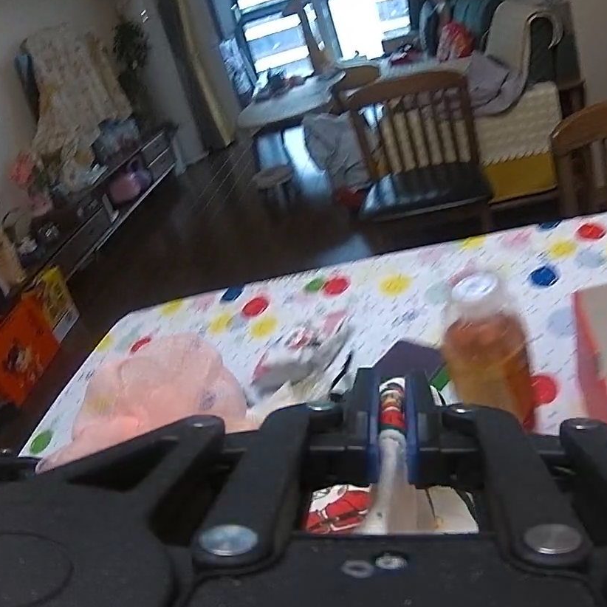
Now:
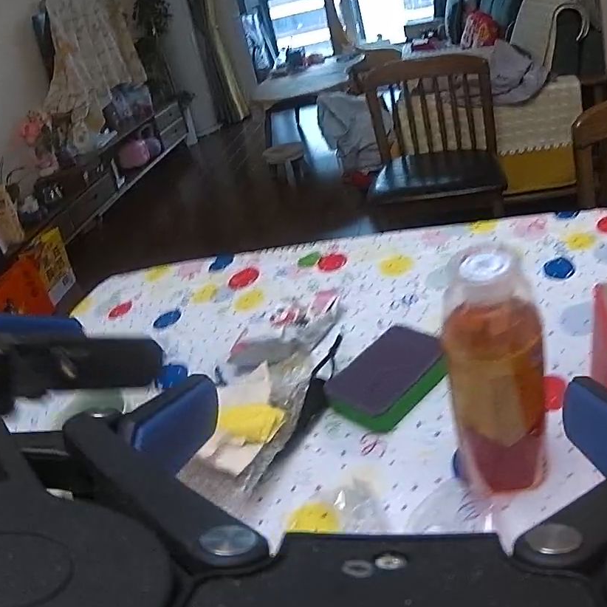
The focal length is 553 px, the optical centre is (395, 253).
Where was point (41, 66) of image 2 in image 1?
[27, 106]
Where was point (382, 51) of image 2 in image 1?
[361, 68]
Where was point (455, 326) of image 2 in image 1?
[452, 339]
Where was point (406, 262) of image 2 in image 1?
[404, 281]
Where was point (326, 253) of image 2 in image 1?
[329, 278]
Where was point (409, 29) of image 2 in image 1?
[386, 44]
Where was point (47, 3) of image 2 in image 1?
[28, 44]
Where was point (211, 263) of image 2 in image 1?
[222, 295]
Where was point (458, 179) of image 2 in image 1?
[446, 192]
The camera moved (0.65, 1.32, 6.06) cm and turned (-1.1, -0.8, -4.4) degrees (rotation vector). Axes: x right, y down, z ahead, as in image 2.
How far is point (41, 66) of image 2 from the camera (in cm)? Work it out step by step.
Match in image 1: (27, 106)
Lens distortion: too large to triangulate
Estimated depth ≈ 283.7 cm
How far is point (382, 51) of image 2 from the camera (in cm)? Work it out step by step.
Match in image 1: (361, 68)
Lens distortion: too large to triangulate
Estimated depth ≈ 412.5 cm
